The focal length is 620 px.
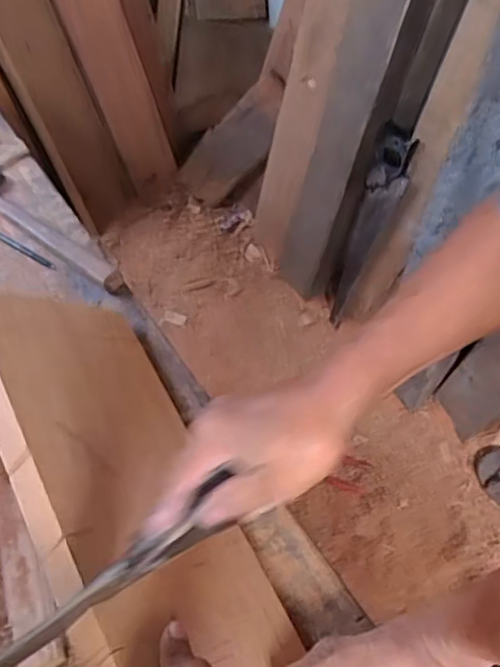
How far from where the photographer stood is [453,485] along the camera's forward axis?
48.22 inches

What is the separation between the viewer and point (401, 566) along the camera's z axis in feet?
3.884

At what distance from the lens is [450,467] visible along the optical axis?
1239mm

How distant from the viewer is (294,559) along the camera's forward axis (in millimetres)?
642

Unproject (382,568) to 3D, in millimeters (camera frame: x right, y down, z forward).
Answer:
(259, 458, 1185)

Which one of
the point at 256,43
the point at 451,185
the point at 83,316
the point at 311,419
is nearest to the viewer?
the point at 311,419

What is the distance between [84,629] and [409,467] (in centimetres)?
90.0

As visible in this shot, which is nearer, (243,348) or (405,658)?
(405,658)

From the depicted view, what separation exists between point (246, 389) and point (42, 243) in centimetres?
60.0

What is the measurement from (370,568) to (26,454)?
0.853 m

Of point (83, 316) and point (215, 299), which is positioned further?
point (215, 299)

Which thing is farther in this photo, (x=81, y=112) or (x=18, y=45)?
(x=81, y=112)

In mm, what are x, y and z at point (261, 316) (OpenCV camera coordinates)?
(30, -38, 1423)

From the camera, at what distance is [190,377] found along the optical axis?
759 mm

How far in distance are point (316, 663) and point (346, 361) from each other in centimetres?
31.2

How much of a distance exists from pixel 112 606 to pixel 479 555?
0.898m

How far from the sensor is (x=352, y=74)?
1.040 metres

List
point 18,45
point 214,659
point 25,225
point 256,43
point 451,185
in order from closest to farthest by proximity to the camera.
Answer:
point 214,659 < point 25,225 < point 451,185 < point 18,45 < point 256,43

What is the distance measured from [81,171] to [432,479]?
1.026 m

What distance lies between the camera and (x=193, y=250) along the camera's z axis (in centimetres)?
151.7

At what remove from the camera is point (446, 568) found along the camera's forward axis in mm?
1168

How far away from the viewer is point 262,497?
1.310 ft

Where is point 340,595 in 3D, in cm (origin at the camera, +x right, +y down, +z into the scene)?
(9.3, 26.7, 62.4)
